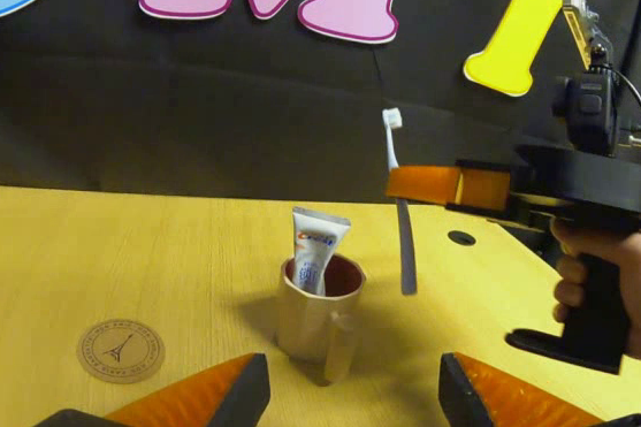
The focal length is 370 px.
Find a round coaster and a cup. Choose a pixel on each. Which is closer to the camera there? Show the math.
Round coaster: at (119, 349), depth ~ 26.4 cm
Cup: at (313, 312), depth ~ 29.6 cm
Compare the depths: 26.4 < 29.6
Closer: round coaster
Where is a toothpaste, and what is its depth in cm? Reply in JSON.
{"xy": [323, 228], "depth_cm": 29.2}
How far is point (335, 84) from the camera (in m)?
0.52
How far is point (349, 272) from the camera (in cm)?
34.9
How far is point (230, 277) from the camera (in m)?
0.41
